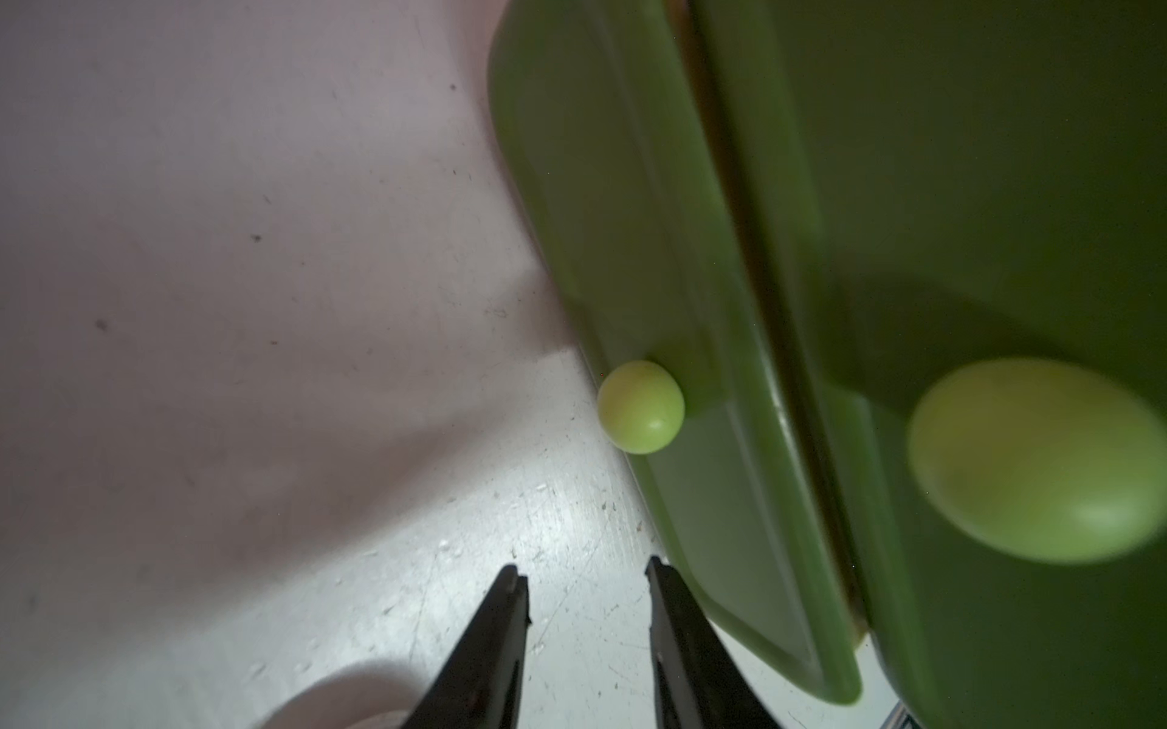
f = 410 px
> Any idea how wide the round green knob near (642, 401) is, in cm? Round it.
About 2 centimeters.
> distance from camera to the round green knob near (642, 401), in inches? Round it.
About 4 inches.
